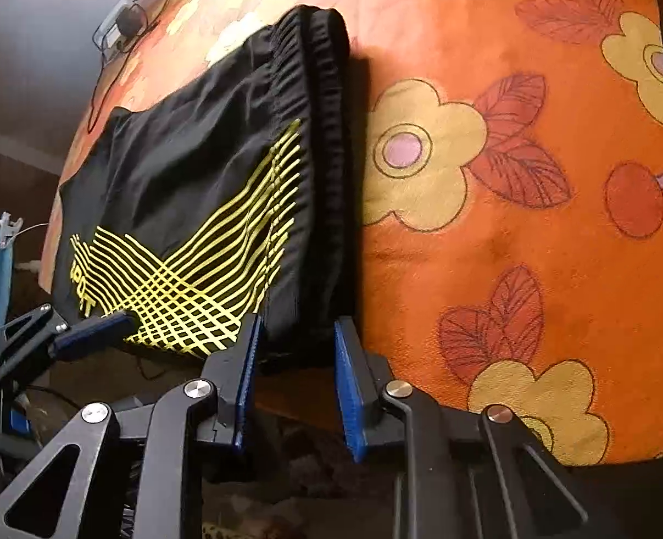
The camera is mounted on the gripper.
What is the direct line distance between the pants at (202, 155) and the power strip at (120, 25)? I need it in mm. roughly 576 mm
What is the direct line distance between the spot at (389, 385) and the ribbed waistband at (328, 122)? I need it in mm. roughly 114 mm
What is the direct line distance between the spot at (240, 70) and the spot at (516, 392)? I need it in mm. roughly 223 mm
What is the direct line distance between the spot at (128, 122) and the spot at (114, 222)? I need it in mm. roughly 102 mm
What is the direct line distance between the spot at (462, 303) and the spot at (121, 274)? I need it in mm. roughly 250 mm
